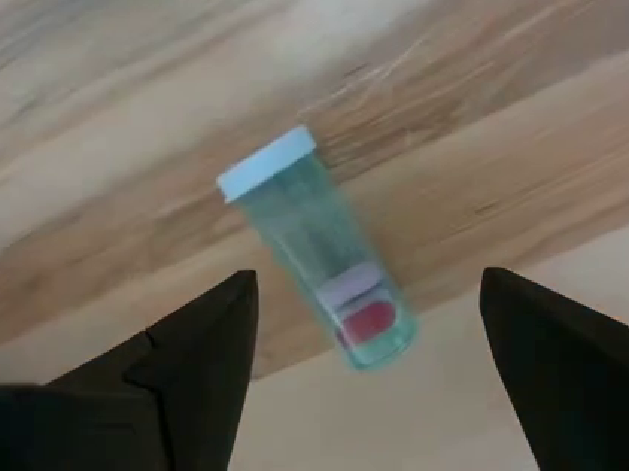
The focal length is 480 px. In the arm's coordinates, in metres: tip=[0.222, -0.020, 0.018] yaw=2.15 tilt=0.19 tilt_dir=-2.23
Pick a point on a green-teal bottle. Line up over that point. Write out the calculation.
Green-teal bottle: at (321, 270)
Going straight down, the gripper lands at: (368, 263)
Offset right in the picture: about -0.013 m
Offset up in the picture: about -0.002 m
Picture right, in the arm's axes = (cos(yaw), sin(yaw)) = (cos(2.15), sin(2.15)) = (-0.547, 0.837)
Picture up, in the arm's axes = (-sin(yaw), cos(yaw)) = (-0.837, -0.547)
Move = offset right * picture right + offset up * picture up = -0.013 * (-0.547, 0.837) + (-0.002) * (-0.837, -0.547) = (0.009, -0.010) m
Goal = tip + move = (0.222, -0.020) + (0.009, -0.010) = (0.231, -0.030) m
Distance to move = sqrt(0.009^2 + (-0.010)^2) = 0.013 m
Lined up already (within 0.02 m)? 0.013 < 0.02, so yes
